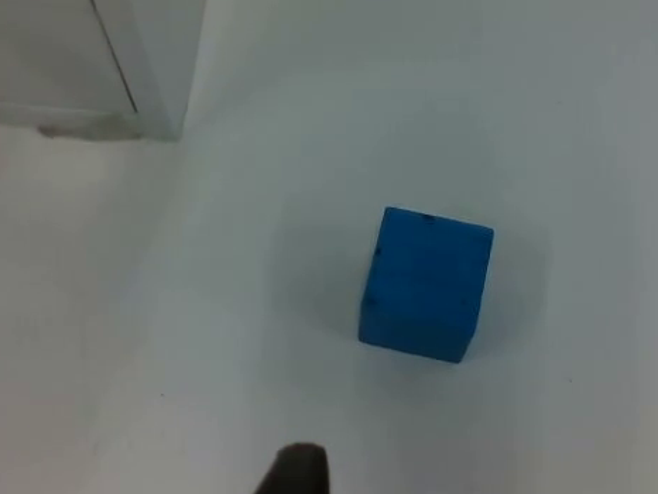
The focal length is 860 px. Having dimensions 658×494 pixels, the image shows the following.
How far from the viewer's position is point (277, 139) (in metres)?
0.460

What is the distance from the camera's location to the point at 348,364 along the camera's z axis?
0.405 m

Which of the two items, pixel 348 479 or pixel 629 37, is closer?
pixel 348 479

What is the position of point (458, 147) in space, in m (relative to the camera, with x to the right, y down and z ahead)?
(0.069, -0.053, 0.458)

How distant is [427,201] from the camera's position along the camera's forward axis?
444 millimetres

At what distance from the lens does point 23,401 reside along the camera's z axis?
398 millimetres

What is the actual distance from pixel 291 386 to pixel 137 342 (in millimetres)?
76

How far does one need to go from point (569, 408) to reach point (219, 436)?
0.162m

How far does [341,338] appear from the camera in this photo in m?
0.411

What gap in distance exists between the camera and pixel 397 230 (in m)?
0.378

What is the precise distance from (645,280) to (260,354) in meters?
0.194

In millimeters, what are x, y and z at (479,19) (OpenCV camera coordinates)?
(86, -131, 496)

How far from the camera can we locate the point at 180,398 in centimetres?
39.8

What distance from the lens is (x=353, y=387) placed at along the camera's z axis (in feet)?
1.313

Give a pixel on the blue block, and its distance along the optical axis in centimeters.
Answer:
[425,281], 36.7 centimeters

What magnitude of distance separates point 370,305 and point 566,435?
11.3 cm
